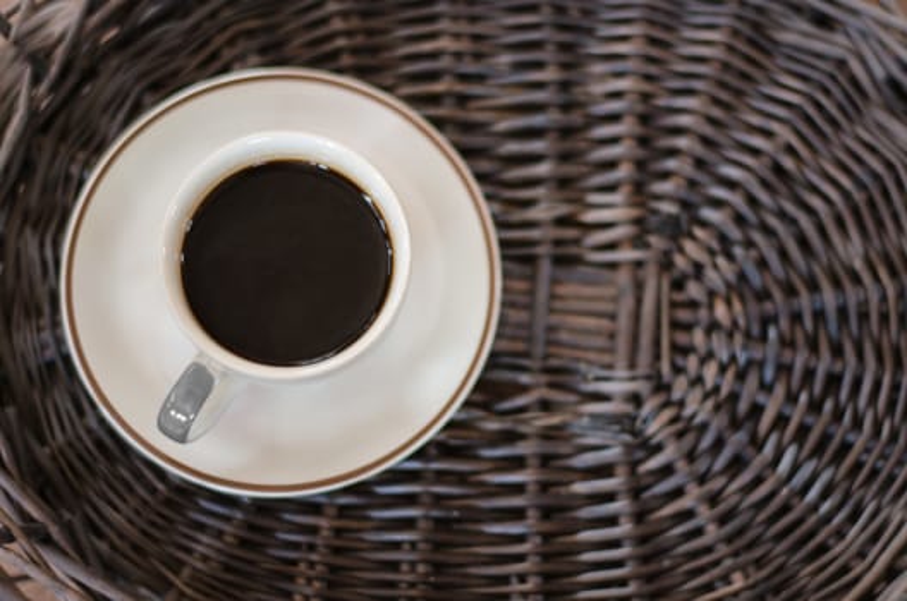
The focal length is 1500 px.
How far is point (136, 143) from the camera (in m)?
0.468
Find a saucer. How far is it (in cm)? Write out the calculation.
Location: (320, 406)
Edge pixels: (66, 251), (492, 330)
Size in the image = sqrt((492 - 66)^2 + (330 - 251)^2) = 433 px
Physical size: about 13.5 cm
Distance from the camera = focal length * physical size / size in the image = 1500 * 13.5 / 433 = 46.8 cm
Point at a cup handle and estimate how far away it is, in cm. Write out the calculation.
Location: (194, 400)
Edge pixels: (170, 438), (217, 366)
Size in the image = sqrt((217 - 170)^2 + (438 - 366)^2) = 86 px
Physical size: about 2.5 cm
Distance from the camera = focal length * physical size / size in the image = 1500 * 2.5 / 86 = 43.6 cm
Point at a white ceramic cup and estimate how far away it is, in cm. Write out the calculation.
Location: (220, 361)
Edge pixels: (176, 440), (337, 145)
Size in the image = sqrt((337 - 176)^2 + (440 - 145)^2) = 336 px
Physical size: about 10.1 cm
Distance from the camera = focal length * physical size / size in the image = 1500 * 10.1 / 336 = 45.1 cm
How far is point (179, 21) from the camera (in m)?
0.491
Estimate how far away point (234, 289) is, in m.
0.457
